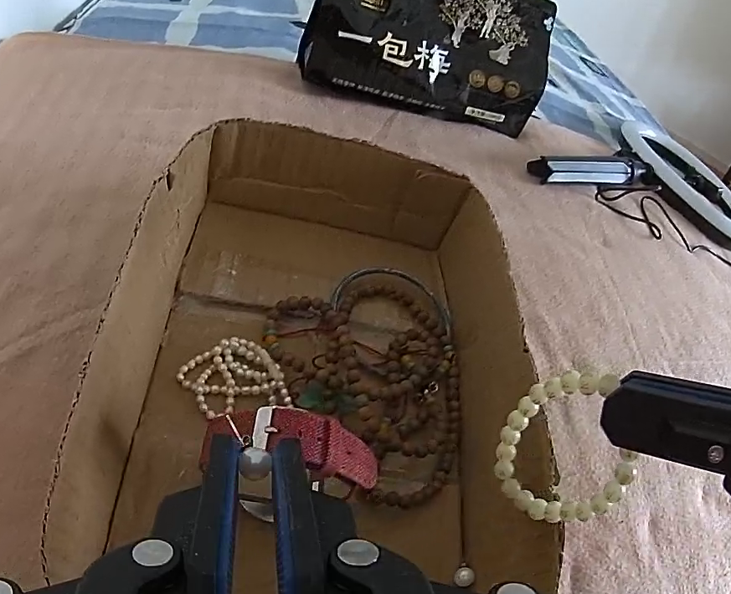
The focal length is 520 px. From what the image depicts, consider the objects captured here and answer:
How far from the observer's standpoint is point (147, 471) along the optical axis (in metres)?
0.19

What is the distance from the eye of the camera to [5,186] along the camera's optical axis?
26.8 cm

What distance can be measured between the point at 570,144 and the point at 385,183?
350 mm

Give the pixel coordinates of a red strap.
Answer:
(316, 445)

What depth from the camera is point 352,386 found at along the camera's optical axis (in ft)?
0.82

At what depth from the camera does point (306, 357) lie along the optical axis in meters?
0.25

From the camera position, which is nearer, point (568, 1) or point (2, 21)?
point (2, 21)

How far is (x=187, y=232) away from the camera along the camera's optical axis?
0.901 ft

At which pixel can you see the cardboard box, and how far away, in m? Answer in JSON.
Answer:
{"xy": [115, 329], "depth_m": 0.175}

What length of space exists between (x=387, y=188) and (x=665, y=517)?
10.75 inches

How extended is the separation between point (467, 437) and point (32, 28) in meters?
0.57

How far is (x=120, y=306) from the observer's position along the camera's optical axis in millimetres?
181

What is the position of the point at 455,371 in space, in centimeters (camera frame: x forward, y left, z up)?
(27.3, -4.9, -3.9)

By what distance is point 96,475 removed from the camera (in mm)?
157

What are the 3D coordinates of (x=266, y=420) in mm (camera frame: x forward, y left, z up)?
(166, 32, -41)

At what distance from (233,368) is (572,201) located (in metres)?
0.37

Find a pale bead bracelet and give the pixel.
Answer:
[554, 442]

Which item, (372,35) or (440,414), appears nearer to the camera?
(440,414)

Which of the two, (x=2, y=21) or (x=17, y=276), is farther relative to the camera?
(x=2, y=21)

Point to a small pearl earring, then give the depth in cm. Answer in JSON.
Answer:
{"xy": [253, 460], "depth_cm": 12.7}

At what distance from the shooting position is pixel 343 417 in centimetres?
23.8
